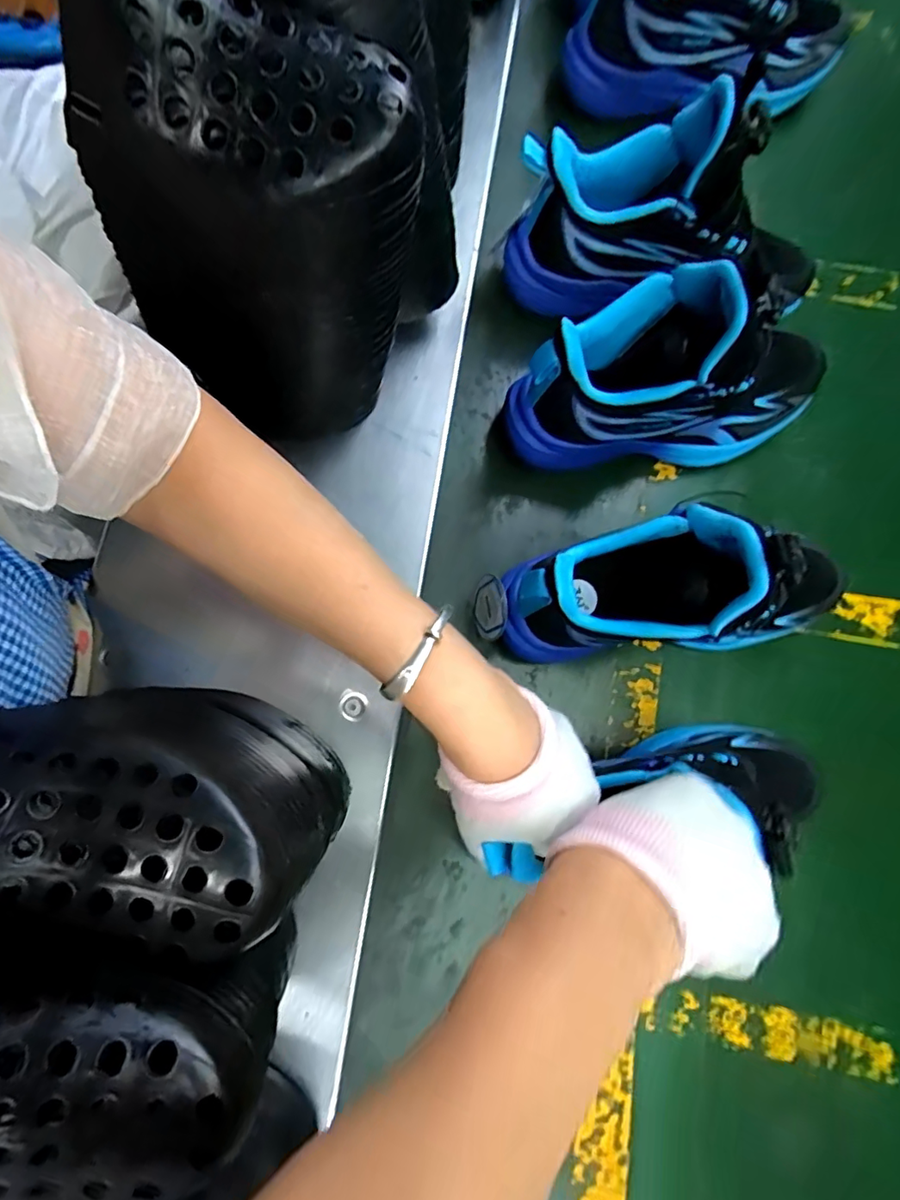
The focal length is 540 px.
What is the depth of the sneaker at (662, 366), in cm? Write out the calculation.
Opposite edges: (527, 466), (794, 333)
Actual size parallel to the image plane ≈ 20.8 cm
Size in pixels = sqrt((794 - 527)^2 + (466 - 333)^2) = 298 px
Depth = focal length * actual size / size in pixels = 540 * 20.8 / 298 = 37.7 cm
